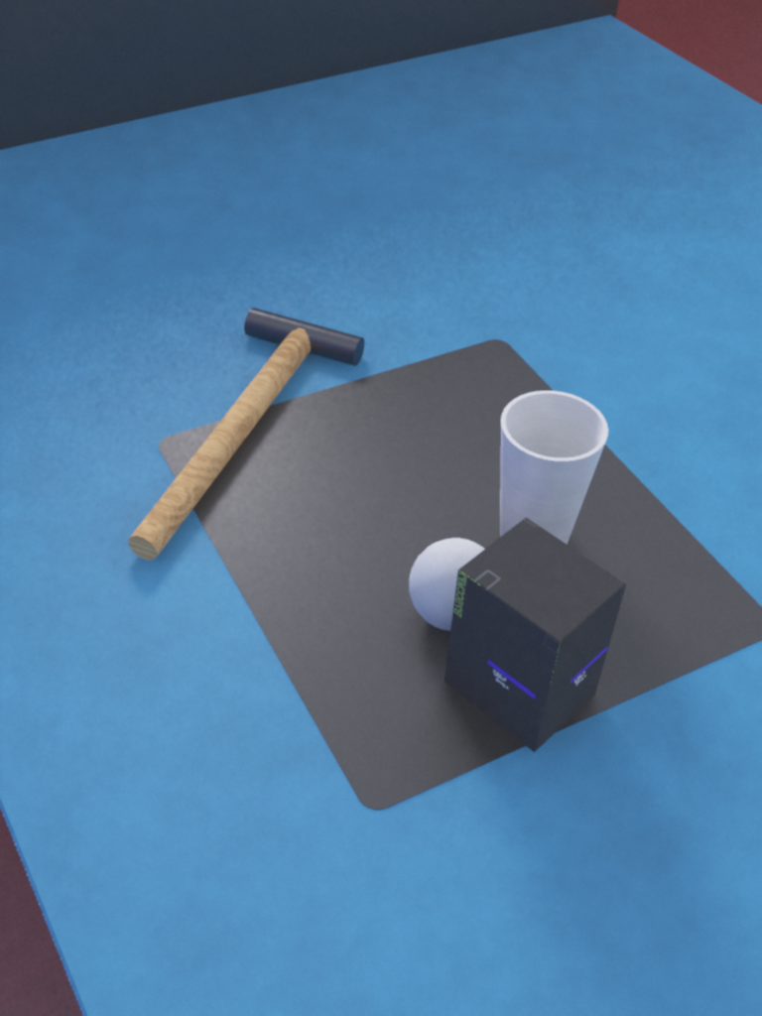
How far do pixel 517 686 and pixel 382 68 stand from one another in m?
1.023

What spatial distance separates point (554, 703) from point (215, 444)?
1.183 ft

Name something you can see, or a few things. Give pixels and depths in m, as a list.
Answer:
- cup (546,477): 0.827 m

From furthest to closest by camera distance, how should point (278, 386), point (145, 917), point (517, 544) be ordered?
point (278, 386)
point (517, 544)
point (145, 917)

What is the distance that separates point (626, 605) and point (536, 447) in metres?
0.138

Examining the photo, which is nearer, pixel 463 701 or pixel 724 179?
pixel 463 701

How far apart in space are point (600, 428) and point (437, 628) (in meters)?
0.189

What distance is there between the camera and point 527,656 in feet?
2.377

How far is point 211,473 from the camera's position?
932 mm

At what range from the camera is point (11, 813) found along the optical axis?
73.2 centimetres

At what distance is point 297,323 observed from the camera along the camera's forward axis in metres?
1.063

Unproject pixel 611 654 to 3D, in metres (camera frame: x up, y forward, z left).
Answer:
(-0.106, 0.838, -0.167)

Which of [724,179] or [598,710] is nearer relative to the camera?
[598,710]

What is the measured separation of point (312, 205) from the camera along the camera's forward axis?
1.260 metres

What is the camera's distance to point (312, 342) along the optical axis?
105.7 cm

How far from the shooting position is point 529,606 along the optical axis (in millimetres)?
711

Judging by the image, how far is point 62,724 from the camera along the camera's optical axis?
30.70 inches

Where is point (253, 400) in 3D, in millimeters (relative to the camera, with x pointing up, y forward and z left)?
(92, 988, 108)
